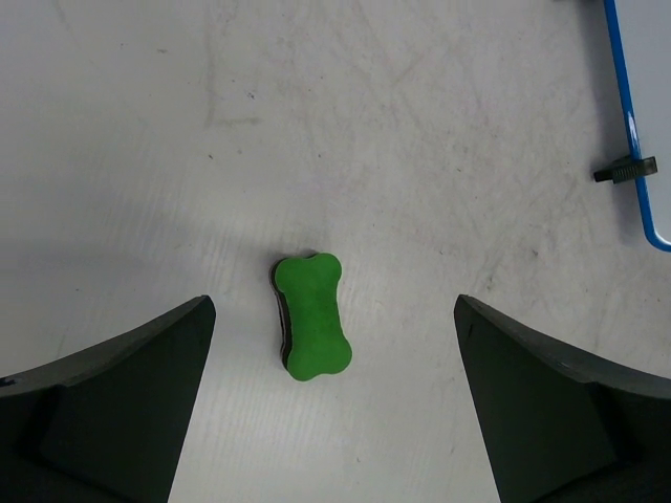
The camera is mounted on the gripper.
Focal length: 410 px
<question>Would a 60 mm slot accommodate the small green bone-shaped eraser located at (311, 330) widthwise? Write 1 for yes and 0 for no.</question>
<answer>1</answer>
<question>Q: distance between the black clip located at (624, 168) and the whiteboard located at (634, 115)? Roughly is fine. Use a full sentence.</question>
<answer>Between the black clip located at (624, 168) and the whiteboard located at (634, 115), the distance is 41 mm.</answer>
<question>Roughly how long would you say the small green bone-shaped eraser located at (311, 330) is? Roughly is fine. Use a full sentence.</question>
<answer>The physical length of the small green bone-shaped eraser located at (311, 330) comes to roughly 69 mm.</answer>
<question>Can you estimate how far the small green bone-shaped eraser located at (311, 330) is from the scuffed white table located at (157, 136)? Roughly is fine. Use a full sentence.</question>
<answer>The distance separating the scuffed white table located at (157, 136) and the small green bone-shaped eraser located at (311, 330) is roughly 135 mm.</answer>
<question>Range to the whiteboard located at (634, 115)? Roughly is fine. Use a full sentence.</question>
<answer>The range from the camera to the whiteboard located at (634, 115) is 319 mm.</answer>
